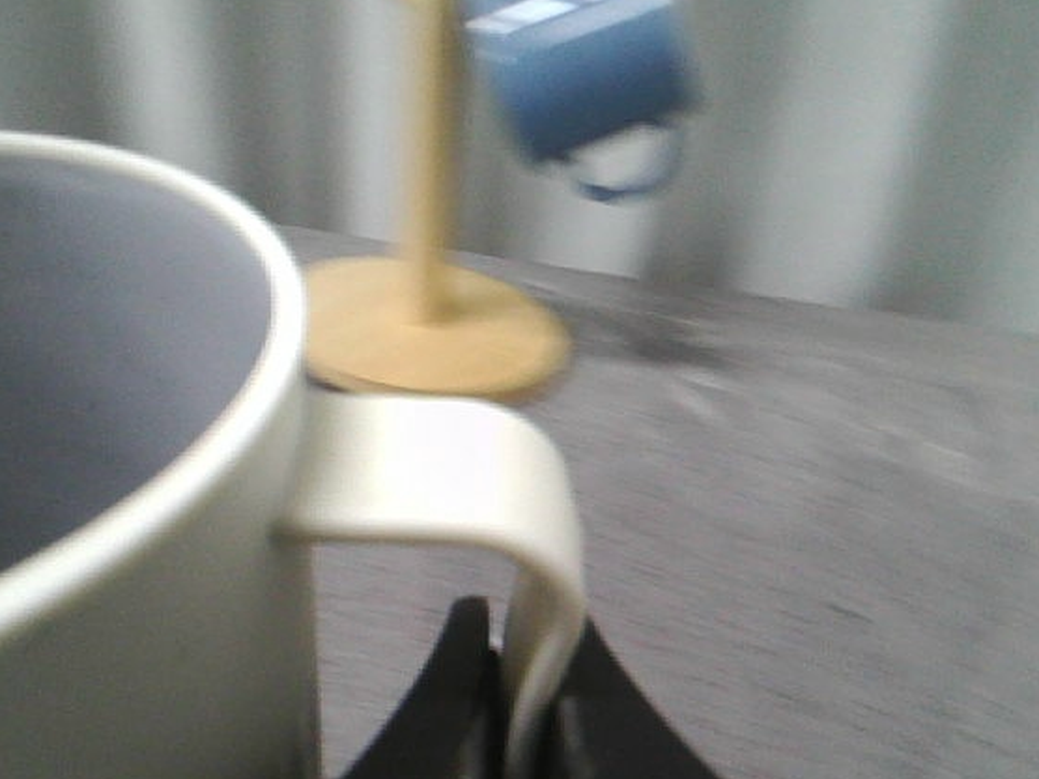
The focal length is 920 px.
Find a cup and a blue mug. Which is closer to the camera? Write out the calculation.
Cup: at (128, 467), depth: about 11.4 cm
Blue mug: at (589, 62), depth: about 31.8 cm
Comparison: 11.4 < 31.8
Answer: cup
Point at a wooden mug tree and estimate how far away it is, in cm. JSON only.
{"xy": [406, 320], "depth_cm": 40.4}
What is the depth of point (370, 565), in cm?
28.0
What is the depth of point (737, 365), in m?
0.444
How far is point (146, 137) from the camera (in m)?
0.534
